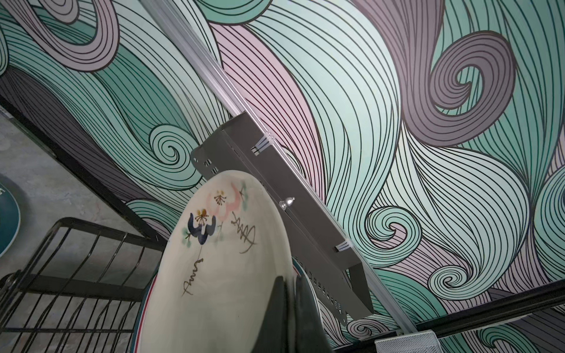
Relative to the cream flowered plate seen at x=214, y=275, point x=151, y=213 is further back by 344 millimetres.
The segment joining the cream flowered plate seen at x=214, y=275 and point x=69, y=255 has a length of 402 millimetres.
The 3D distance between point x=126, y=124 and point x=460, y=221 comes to 731 millimetres.
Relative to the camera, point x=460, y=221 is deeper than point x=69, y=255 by 64 millimetres.
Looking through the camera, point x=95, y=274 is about 378 millimetres away.
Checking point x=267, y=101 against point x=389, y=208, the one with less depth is point x=267, y=101.
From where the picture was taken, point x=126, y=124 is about 412 millimetres away.
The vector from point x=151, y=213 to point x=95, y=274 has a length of 152 millimetres.
